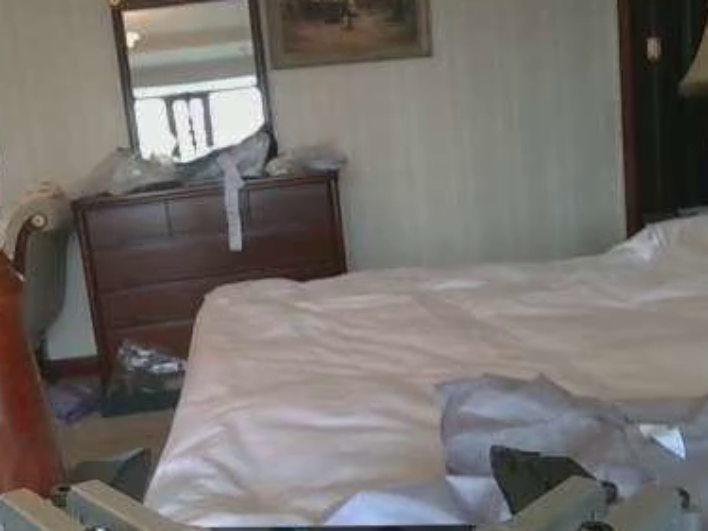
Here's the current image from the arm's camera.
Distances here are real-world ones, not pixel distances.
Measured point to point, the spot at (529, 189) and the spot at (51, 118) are 247 cm apart.
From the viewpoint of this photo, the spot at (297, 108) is 377 cm away.
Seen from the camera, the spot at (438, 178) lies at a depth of 393 cm.
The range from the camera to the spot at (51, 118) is 357 cm.
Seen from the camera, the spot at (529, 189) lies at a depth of 402 cm.
